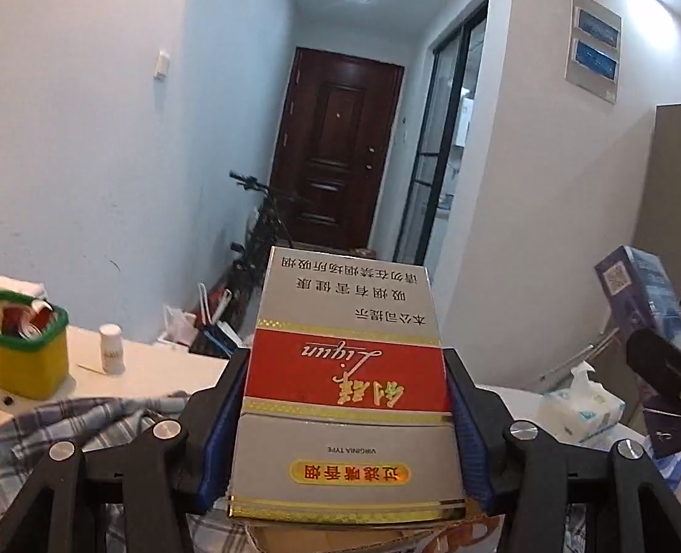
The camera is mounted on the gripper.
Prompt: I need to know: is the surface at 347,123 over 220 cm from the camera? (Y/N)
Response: Y

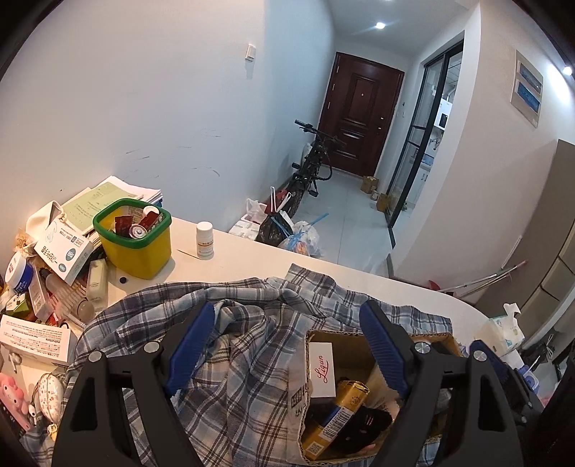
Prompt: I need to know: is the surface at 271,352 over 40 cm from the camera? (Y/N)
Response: N

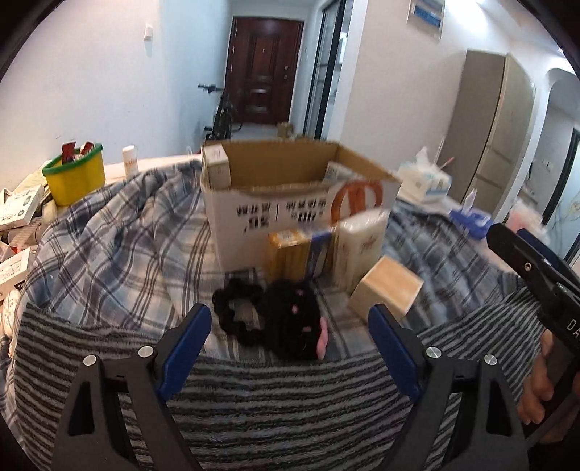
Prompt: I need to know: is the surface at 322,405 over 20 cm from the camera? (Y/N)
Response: N

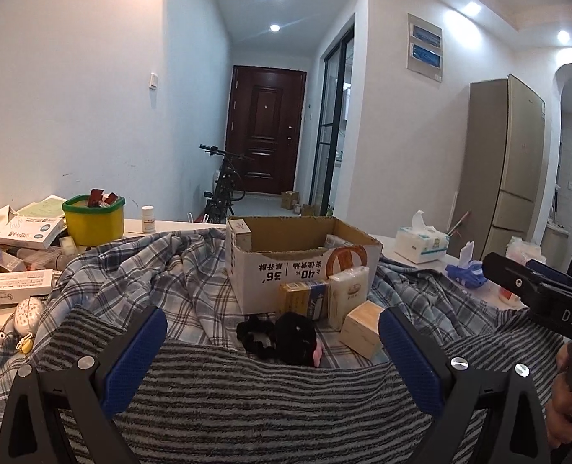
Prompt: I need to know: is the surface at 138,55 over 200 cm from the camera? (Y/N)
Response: N

